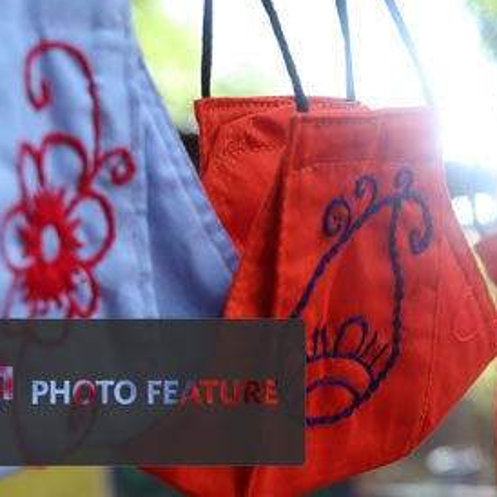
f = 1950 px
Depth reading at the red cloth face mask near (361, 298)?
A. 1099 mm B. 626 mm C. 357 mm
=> B. 626 mm
